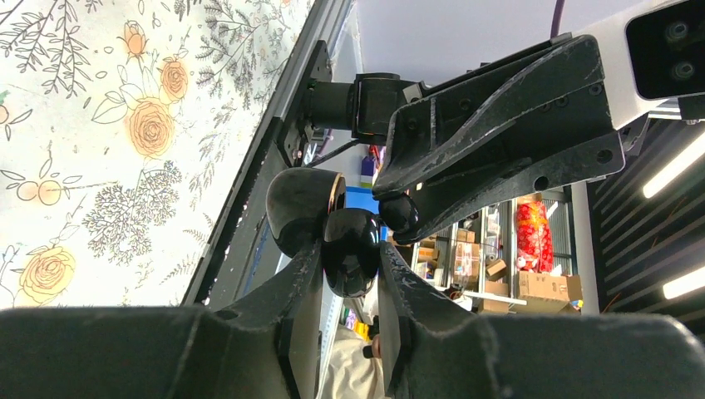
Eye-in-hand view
Which is the more distant of pixel (250, 194) and pixel (123, 172)?
pixel (250, 194)
Depth to pixel (528, 229), please. In cm, please.
~395.9 cm
Please report the distance between the lens and pixel (456, 201). In cm, please.
~16.6 cm
Estimate the real-world distance between pixel (250, 194) and pixel (528, 229). In cm, please.
~413.5 cm
Which is nearer in depth, pixel (507, 238) or pixel (225, 348)?
pixel (225, 348)
What's the 3D distance pixel (456, 201) to pixel (225, 348)? In cm, please.
~13.9 cm
